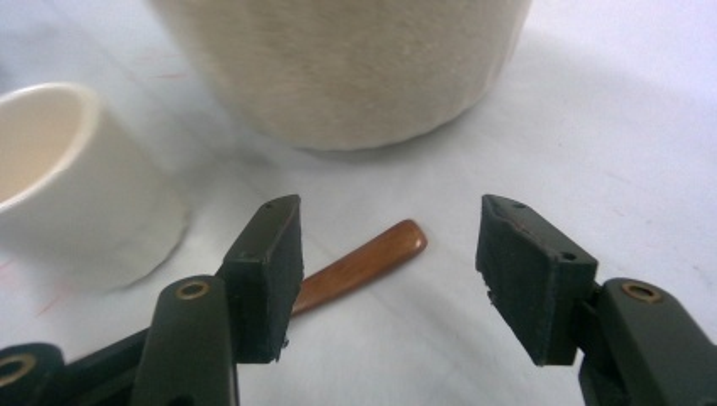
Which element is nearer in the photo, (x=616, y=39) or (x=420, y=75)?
(x=420, y=75)

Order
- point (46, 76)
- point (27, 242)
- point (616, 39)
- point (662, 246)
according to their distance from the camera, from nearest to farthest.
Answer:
point (27, 242) → point (662, 246) → point (616, 39) → point (46, 76)

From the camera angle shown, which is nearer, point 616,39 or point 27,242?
point 27,242

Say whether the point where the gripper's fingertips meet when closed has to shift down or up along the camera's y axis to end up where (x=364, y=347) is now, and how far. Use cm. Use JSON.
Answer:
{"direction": "down", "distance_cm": 4.9}

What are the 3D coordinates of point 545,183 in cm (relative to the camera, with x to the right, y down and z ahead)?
(8.5, -0.8, 16.5)

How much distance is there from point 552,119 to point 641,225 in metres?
0.065

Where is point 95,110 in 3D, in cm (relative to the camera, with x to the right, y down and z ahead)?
(-9.2, -3.2, 12.9)

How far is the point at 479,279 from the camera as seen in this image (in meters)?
0.147

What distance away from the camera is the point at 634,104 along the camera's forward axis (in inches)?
7.15

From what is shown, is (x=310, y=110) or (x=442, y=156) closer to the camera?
(x=310, y=110)

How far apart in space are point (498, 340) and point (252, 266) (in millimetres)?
104

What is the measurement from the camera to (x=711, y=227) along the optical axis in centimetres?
14.5

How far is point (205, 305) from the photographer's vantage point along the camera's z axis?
64 mm

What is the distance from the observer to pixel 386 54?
12.3 centimetres

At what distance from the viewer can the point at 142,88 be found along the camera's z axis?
24.8 cm

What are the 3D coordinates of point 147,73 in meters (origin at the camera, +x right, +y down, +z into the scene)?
(-0.147, -0.090, 0.256)

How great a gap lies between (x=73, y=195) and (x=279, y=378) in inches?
3.78

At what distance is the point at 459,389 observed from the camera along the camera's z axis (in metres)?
0.128

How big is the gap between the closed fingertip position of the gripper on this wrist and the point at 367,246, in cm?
4.6

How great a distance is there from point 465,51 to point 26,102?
17.1 centimetres

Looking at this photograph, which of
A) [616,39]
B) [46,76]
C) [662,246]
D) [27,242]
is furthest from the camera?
[46,76]

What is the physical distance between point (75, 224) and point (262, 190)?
0.079m

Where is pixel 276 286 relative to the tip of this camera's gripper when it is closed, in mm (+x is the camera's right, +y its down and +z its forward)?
(-26, 11, -36)

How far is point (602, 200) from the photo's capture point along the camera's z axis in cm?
15.7

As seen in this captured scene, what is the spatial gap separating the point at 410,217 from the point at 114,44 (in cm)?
27.5

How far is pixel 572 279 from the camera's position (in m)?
0.069

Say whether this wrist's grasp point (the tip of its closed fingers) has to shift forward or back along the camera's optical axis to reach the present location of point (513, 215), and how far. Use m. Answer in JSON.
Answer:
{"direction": "back", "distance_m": 0.026}
